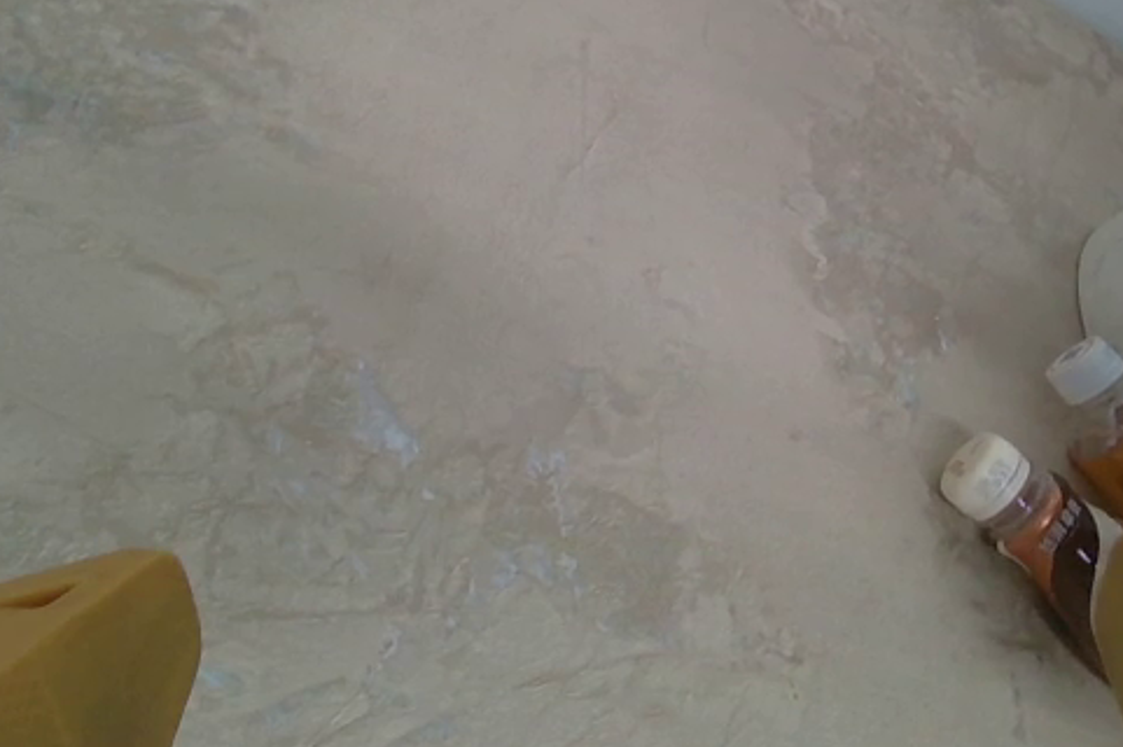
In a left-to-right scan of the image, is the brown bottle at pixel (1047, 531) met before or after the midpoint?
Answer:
after
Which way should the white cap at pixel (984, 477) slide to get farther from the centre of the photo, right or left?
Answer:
right
